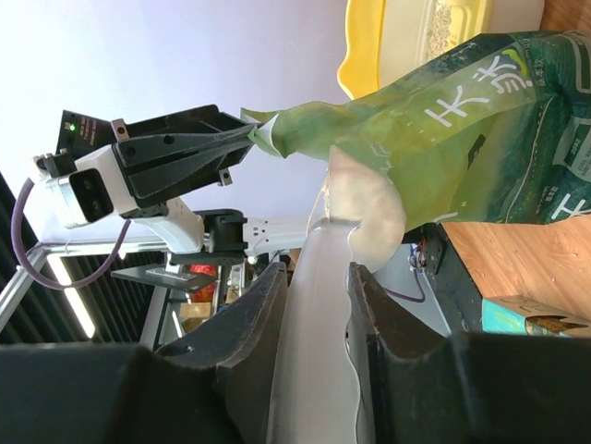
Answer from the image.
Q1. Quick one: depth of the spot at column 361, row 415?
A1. 0.09 m

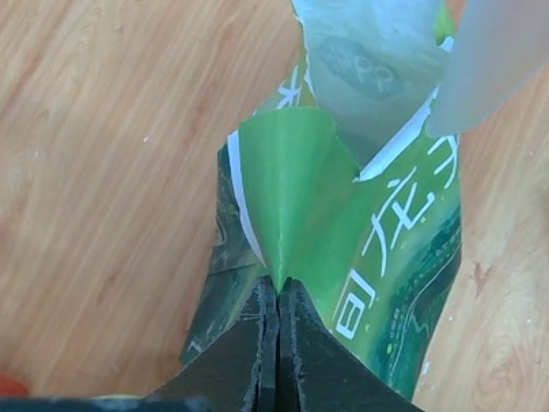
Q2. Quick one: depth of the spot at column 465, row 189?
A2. 0.43 m

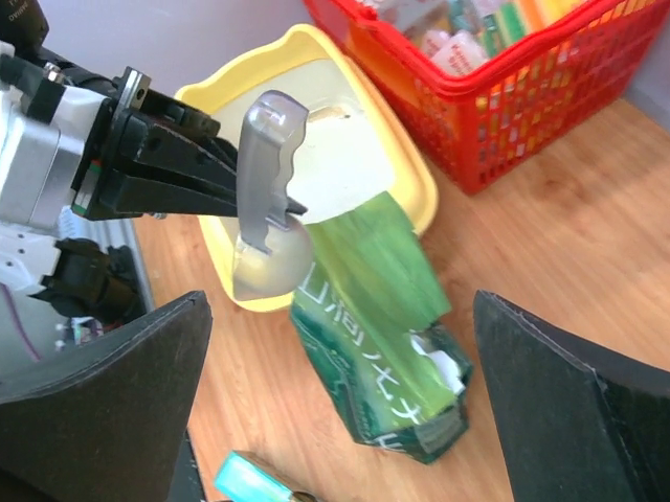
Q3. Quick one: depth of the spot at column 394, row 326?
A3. 0.35 m

